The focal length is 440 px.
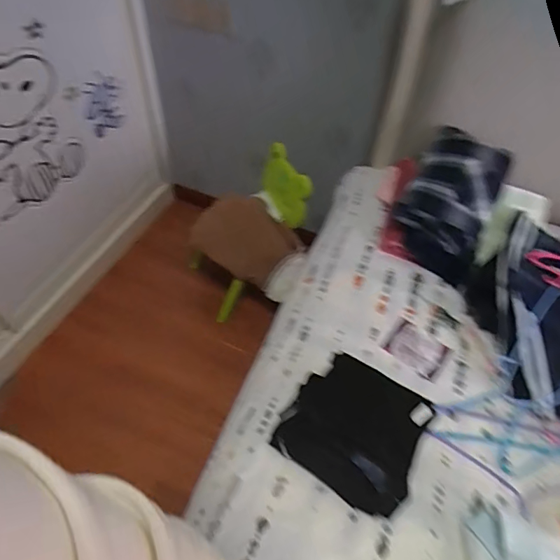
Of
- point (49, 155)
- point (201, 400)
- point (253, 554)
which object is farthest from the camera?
point (201, 400)

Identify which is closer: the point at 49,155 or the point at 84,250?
the point at 49,155

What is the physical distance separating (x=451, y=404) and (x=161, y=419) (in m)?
0.911

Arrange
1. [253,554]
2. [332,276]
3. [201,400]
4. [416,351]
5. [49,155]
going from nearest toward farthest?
1. [253,554]
2. [416,351]
3. [332,276]
4. [49,155]
5. [201,400]

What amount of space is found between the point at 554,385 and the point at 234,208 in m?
1.045

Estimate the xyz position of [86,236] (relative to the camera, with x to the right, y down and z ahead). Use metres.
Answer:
(-0.666, -0.151, 1.507)

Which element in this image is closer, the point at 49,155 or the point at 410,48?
the point at 410,48

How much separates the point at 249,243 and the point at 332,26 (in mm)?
691

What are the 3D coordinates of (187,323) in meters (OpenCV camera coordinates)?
(-0.314, 0.148, 1.480)

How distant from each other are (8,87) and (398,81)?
3.117ft

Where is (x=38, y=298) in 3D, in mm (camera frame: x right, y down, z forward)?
(-762, 59, 1383)

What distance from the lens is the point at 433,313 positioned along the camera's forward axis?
0.898 metres

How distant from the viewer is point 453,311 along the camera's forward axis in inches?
35.77

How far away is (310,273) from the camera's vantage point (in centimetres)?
98.8

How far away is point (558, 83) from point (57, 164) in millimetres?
1275

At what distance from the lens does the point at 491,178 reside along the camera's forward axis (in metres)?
0.947

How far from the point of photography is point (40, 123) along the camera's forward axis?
3.886 ft

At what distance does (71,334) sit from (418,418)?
1.175 meters

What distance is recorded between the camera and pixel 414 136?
108.2 centimetres

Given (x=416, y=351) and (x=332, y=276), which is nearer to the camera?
(x=416, y=351)

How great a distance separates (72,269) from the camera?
149.5cm

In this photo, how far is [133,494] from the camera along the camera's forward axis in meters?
0.244

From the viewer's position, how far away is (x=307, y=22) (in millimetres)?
1236
